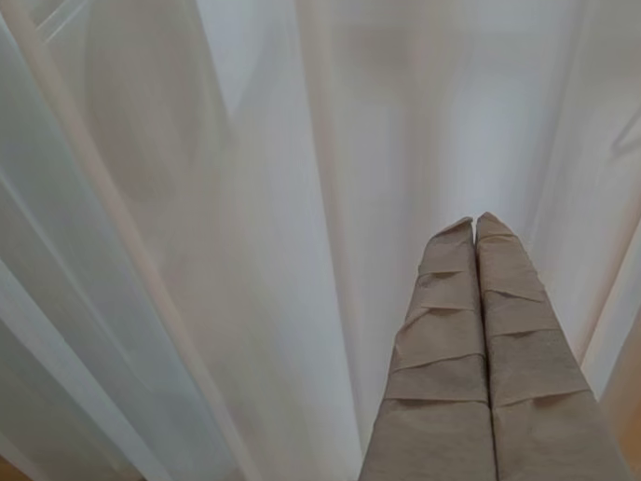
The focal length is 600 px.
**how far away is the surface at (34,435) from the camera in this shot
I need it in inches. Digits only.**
40.8

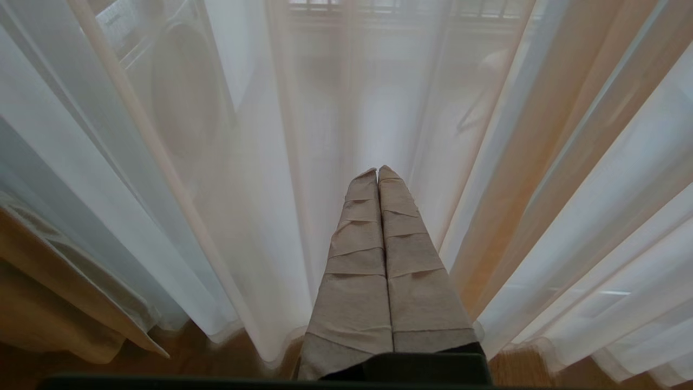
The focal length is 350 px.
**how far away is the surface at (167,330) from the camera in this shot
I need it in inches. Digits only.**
44.0

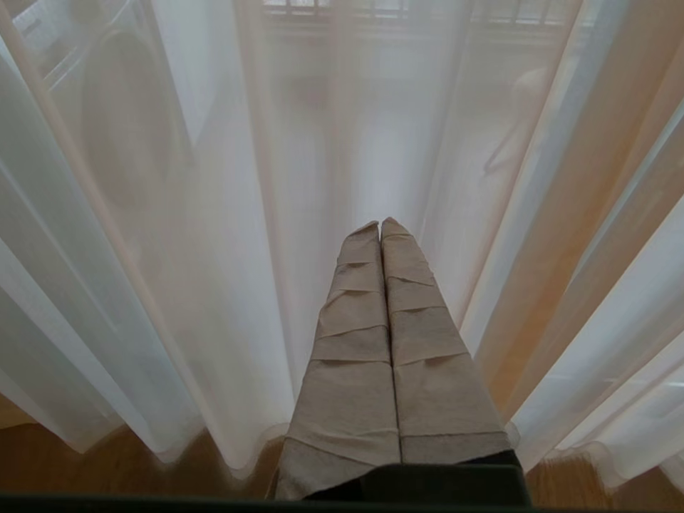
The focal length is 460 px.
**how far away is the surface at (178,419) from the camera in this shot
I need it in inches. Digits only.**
42.7

